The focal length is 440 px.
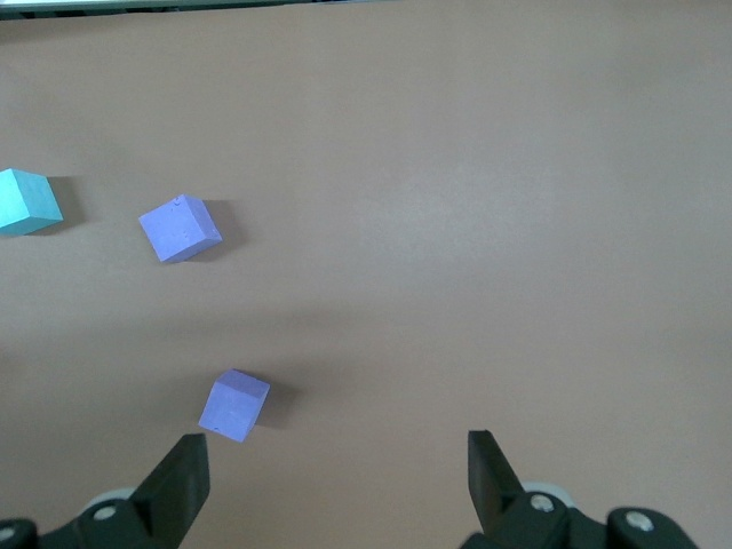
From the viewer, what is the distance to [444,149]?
57.9 cm

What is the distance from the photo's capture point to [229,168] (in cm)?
58.0

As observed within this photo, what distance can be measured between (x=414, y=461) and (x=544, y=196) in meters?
0.395

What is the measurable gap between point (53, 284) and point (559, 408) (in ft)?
2.297

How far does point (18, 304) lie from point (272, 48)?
0.480 meters

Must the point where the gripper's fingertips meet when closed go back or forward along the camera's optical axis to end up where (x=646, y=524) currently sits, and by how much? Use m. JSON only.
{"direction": "back", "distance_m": 0.071}

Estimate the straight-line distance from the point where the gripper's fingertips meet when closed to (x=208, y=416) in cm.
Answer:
42.5

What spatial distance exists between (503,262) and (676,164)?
26.2cm

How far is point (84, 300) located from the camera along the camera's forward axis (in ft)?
1.927

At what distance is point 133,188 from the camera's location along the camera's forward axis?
1.907ft

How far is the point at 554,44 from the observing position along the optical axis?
573mm

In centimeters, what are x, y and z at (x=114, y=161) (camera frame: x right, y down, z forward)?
(-33.5, -15.1, 58.0)

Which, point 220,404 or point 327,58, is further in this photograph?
point 327,58

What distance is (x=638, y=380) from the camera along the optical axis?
1.940 feet

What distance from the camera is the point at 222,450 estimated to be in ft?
1.956

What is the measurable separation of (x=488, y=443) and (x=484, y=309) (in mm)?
466

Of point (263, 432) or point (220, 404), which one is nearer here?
point (220, 404)

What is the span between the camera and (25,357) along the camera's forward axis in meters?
0.590

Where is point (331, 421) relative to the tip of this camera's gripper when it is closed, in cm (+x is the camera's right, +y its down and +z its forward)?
(-4.0, 13.6, 43.1)

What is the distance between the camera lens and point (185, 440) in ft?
0.453

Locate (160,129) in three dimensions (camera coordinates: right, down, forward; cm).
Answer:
(-27.4, -19.3, 57.8)

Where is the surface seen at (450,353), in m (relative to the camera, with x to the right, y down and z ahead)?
(0.108, 0.104, 0.591)

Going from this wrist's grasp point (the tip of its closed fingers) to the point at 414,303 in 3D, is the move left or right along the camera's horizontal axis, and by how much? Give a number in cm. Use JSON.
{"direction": "right", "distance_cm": 7.1}

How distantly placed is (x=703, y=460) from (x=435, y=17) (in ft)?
2.274

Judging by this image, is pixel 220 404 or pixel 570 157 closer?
pixel 220 404
